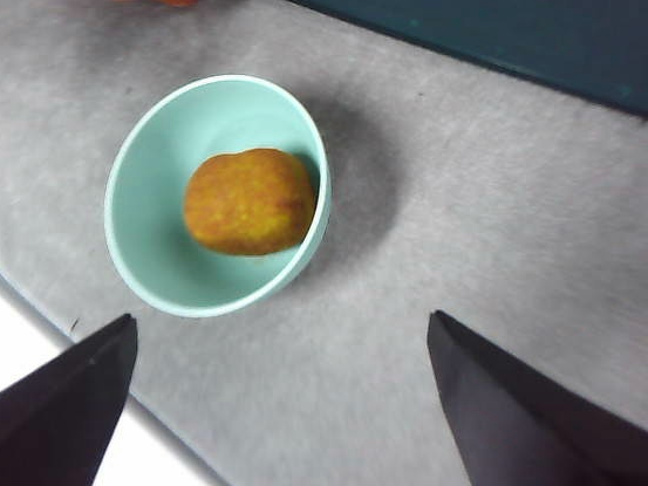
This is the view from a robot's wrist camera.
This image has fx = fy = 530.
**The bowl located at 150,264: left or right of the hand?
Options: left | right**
left

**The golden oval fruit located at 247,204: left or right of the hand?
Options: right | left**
left

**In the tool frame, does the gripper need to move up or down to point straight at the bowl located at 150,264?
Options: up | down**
down

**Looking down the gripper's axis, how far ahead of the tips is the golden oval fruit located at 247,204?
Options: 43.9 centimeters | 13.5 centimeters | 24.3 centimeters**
13.5 centimeters

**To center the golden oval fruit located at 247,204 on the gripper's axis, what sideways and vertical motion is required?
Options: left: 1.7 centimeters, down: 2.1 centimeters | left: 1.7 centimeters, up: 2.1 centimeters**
left: 1.7 centimeters, down: 2.1 centimeters

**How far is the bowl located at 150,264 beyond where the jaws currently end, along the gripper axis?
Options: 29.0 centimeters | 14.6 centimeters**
14.6 centimeters

